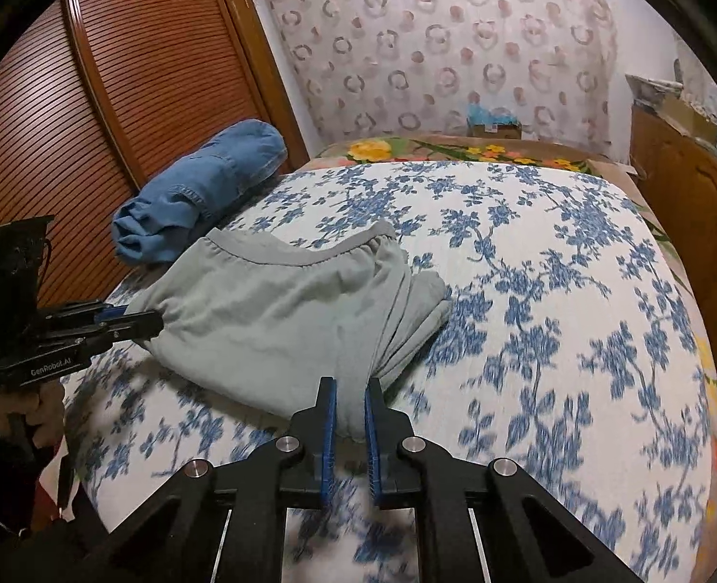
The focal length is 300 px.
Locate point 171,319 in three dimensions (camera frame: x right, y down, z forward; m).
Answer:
(-0.129, 0.017, 0.178)

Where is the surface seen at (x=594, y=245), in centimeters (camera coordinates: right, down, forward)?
(18.2, -3.9, 17.9)

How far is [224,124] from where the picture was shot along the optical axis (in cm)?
96.0

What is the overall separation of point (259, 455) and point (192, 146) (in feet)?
3.63

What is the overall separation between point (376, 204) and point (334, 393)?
0.701 ft

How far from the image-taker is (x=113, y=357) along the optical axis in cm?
21.5

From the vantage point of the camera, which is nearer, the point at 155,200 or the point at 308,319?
the point at 308,319

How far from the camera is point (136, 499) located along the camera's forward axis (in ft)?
0.36

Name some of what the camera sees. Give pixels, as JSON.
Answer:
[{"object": "slatted wooden door", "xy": [61, 103]}]

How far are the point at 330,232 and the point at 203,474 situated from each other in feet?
0.74

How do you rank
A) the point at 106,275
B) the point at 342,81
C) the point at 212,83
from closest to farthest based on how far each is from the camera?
the point at 106,275, the point at 212,83, the point at 342,81

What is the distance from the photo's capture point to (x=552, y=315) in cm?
14.6

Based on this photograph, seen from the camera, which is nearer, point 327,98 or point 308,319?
point 308,319

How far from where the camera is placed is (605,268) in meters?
0.16

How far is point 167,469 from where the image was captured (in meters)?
0.13

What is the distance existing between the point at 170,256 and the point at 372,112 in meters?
2.03

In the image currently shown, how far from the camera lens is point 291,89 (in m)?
1.91

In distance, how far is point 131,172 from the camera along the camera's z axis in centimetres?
65.7
